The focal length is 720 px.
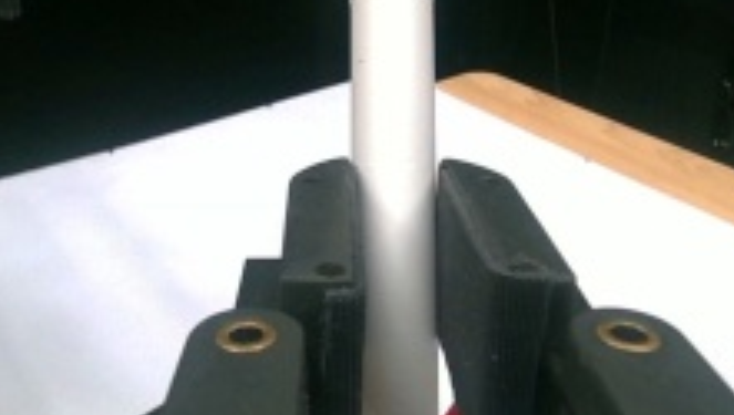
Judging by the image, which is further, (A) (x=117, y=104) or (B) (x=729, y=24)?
(B) (x=729, y=24)

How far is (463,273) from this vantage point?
0.080 m

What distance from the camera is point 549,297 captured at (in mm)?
72

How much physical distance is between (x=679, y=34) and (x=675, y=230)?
126.3cm

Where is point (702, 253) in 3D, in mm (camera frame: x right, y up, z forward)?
(174, -24, 390)

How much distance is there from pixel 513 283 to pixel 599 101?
1675 millimetres

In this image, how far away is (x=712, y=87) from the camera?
154.2 centimetres

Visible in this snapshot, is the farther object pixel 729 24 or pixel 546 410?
pixel 729 24

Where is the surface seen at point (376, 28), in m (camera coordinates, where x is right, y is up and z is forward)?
(0.001, 0.023, 0.090)

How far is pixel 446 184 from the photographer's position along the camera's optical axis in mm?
89

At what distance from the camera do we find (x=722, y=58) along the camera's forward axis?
59.43 inches

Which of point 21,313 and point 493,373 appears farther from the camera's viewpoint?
point 21,313

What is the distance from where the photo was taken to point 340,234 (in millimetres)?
75

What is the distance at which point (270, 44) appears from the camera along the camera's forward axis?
3.909ft

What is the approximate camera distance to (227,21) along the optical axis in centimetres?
111.7

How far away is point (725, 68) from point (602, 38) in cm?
26.1

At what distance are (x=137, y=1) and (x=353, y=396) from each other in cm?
102.7

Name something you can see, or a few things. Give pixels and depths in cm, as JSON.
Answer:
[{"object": "white pen", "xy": [390, 190], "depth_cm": 8.9}]
